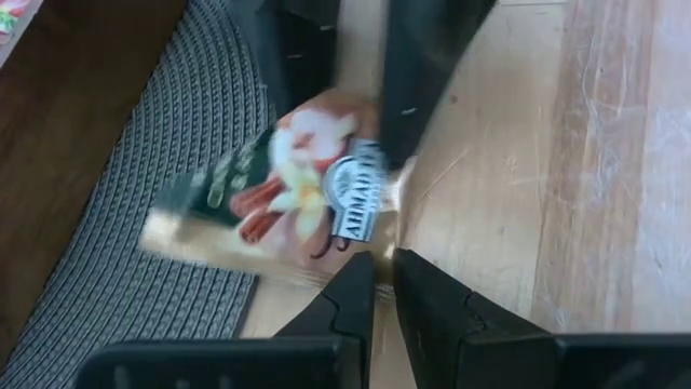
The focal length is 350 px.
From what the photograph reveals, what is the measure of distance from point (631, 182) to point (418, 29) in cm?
6.1

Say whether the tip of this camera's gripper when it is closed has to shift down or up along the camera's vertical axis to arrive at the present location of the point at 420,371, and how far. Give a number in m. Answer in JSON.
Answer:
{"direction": "down", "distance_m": 0.022}

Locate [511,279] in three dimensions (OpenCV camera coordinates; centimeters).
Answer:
(3.9, 2.0, 8.4)

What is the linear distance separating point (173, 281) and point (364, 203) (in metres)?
0.067

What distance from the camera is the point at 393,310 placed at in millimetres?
91

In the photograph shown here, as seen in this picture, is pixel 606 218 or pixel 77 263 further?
pixel 77 263

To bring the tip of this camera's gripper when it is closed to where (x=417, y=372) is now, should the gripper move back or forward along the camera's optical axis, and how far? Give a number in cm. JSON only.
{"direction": "back", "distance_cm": 2.5}

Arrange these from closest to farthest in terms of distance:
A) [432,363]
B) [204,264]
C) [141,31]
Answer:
[432,363], [204,264], [141,31]

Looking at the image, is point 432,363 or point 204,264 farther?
point 204,264

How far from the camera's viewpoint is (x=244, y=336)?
0.101m

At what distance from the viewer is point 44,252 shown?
13.0 cm

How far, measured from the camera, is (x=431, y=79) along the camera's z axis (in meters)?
0.082

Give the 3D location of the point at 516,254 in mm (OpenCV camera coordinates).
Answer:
(41, 14, 85)

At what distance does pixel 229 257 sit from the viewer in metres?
0.104

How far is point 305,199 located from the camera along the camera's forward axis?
10.3 centimetres

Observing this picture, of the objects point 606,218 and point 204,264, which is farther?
point 204,264

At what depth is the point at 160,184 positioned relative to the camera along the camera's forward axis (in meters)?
0.122

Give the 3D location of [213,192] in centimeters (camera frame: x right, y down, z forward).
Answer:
(-4.3, -0.2, 11.1)

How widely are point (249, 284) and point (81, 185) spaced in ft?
0.284

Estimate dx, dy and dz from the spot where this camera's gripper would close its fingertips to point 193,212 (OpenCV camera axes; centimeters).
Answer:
(-5.9, -1.4, 0.1)

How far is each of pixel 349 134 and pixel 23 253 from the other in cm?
12.7

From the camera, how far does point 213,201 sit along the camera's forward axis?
0.110 m

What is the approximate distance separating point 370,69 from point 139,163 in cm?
9.1

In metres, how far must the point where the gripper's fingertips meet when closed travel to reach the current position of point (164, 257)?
0.071

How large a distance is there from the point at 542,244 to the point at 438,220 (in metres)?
0.025

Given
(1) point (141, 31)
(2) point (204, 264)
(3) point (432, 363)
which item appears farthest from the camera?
(1) point (141, 31)

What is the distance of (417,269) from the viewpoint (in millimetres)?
87
